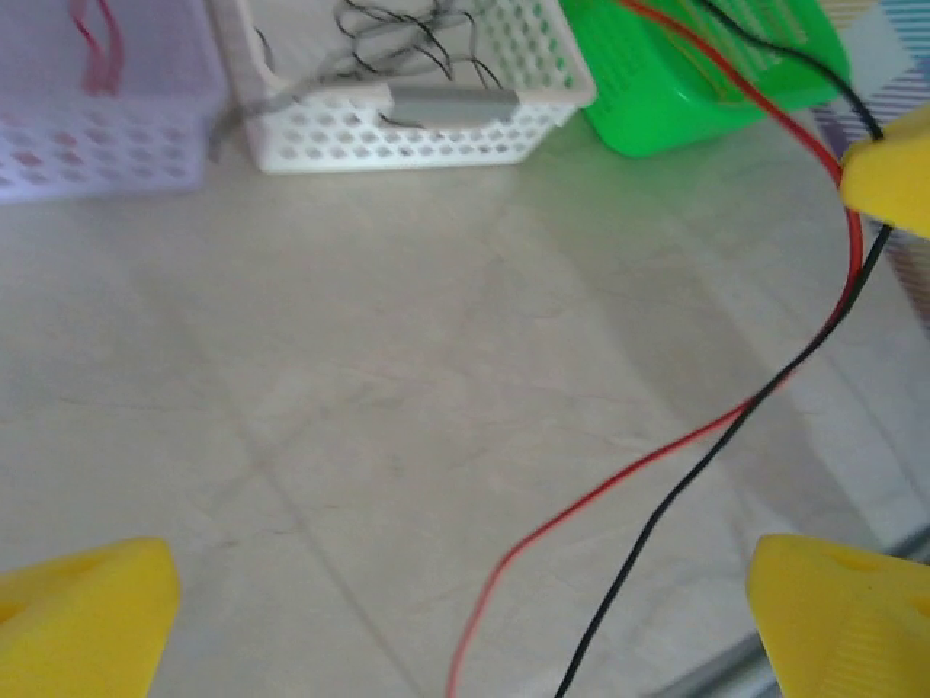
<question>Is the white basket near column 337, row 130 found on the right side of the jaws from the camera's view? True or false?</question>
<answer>false</answer>
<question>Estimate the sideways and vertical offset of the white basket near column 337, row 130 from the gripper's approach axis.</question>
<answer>6.5 centimetres left; 4.5 centimetres up</answer>
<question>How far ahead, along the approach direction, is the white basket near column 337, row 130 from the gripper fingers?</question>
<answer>~26.2 centimetres</answer>
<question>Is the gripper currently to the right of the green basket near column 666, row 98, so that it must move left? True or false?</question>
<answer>false</answer>
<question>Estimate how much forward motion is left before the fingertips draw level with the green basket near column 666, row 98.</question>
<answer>~35.1 centimetres</answer>
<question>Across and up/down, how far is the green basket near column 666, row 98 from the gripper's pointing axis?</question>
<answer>14.2 centimetres right; 5.8 centimetres up</answer>
